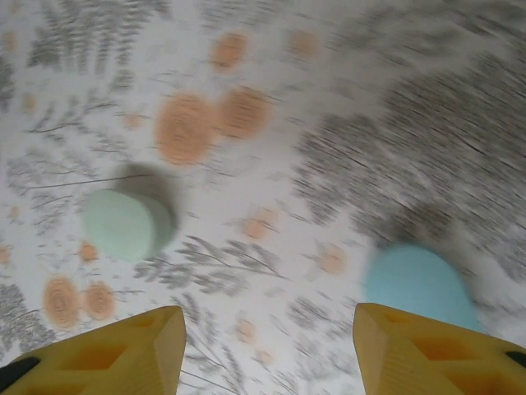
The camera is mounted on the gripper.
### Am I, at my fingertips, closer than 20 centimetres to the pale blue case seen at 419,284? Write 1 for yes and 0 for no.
1

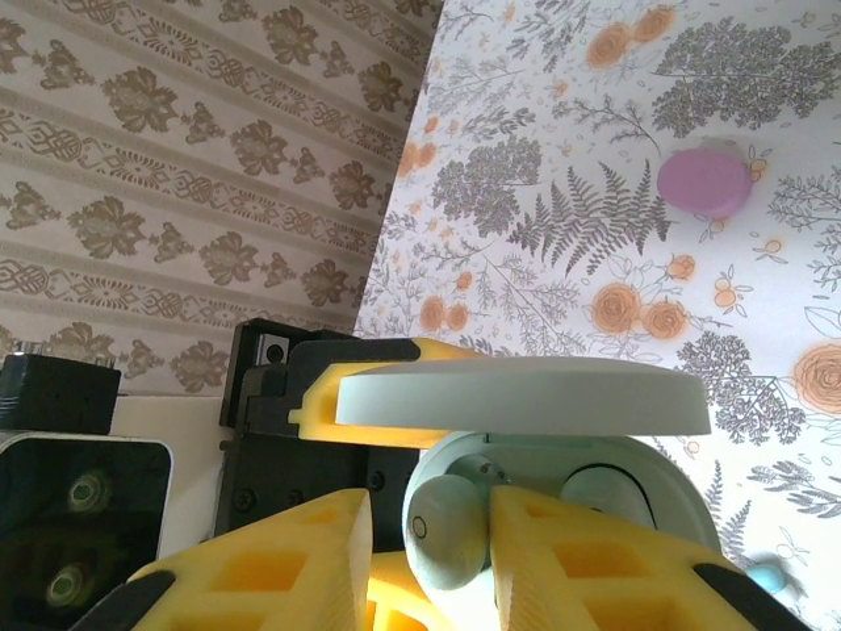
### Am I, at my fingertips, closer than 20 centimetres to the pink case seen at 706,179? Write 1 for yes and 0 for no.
0

